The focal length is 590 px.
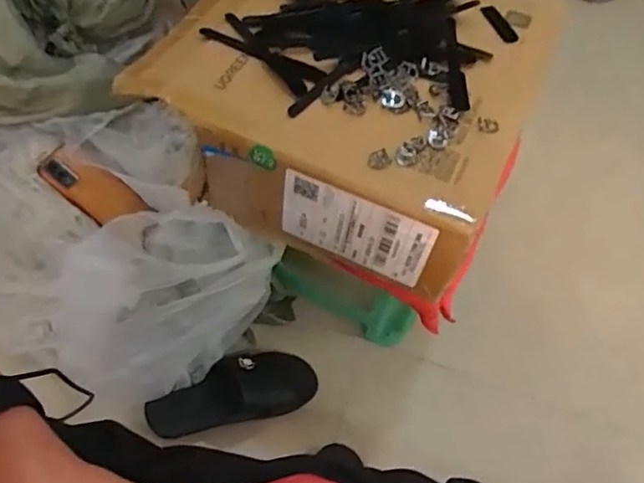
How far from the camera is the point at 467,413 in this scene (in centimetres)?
80.4

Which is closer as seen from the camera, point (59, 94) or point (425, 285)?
point (425, 285)

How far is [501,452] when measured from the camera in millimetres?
778

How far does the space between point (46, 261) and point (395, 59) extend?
1.675 ft

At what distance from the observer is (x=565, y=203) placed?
835mm

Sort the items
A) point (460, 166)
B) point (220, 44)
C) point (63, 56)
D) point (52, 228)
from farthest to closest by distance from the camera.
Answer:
point (63, 56), point (52, 228), point (220, 44), point (460, 166)

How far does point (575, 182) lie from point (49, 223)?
2.363 feet

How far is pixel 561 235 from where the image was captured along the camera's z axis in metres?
0.838

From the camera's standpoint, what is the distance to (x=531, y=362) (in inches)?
32.49

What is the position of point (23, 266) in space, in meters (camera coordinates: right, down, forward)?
(-0.400, 0.033, 0.763)

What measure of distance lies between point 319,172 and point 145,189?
359 mm

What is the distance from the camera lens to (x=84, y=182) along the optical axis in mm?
792

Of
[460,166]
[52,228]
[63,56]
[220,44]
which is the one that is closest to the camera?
[460,166]

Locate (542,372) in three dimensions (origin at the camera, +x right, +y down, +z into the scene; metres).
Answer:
(0.303, 0.182, 0.819)

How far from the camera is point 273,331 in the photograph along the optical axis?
0.808 m

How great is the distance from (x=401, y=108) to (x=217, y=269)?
0.308 m

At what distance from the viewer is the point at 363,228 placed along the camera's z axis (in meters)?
0.569

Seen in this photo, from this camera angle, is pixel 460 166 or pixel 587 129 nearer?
pixel 460 166

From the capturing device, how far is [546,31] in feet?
2.071

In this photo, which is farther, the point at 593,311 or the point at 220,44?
the point at 593,311

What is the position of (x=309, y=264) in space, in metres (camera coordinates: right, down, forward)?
(-0.019, 0.035, 0.899)

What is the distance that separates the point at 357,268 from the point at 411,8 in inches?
11.50

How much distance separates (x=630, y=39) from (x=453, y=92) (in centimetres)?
80.0
